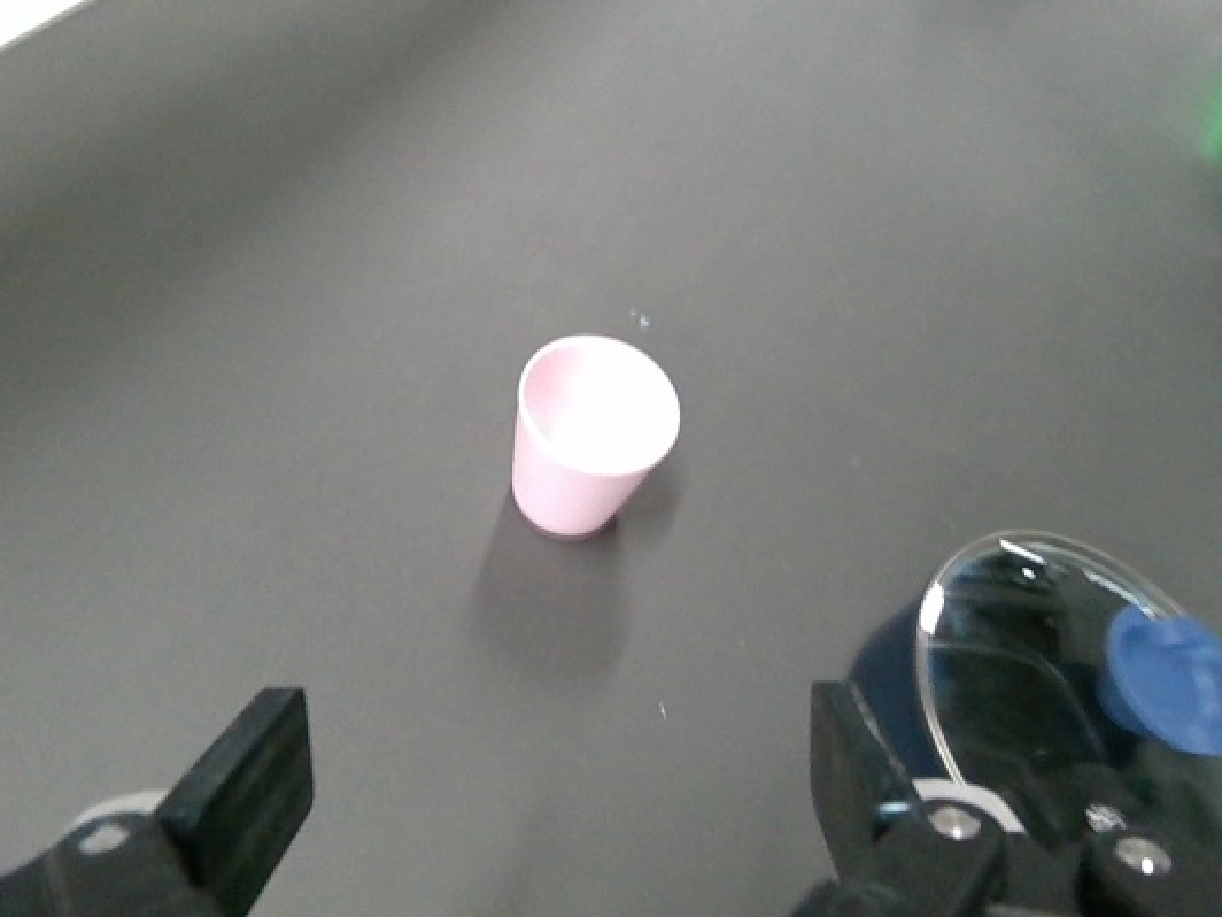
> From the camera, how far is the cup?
44.3 cm
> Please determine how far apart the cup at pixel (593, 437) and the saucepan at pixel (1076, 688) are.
24.1 cm
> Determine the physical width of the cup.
7.1 cm
